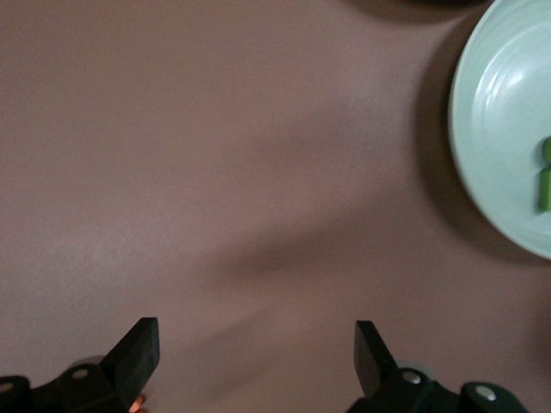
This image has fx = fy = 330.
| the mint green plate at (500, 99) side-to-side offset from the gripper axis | 17 centimeters to the right |
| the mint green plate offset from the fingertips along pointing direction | 8 centimeters |
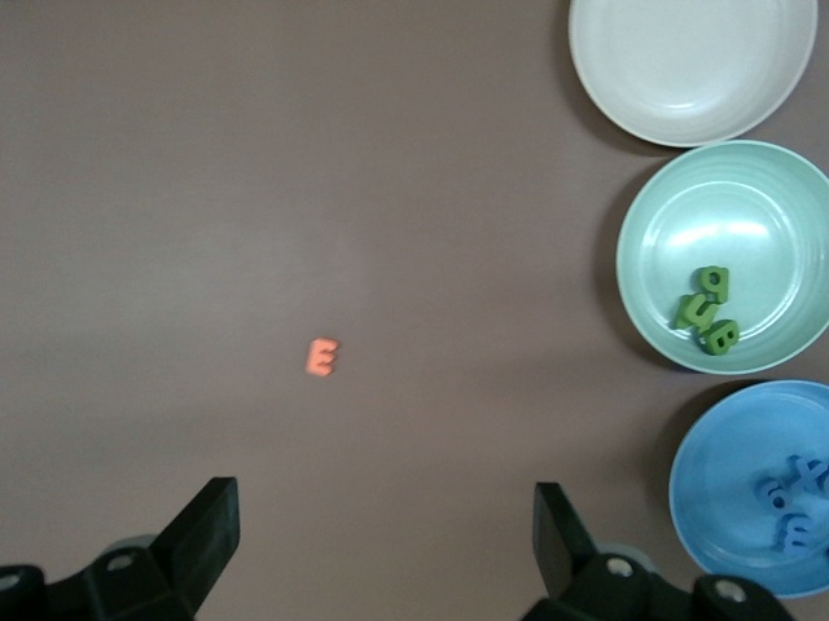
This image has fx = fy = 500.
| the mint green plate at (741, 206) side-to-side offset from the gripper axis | 29 centimeters to the right |
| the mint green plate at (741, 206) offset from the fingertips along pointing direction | 29 centimeters |
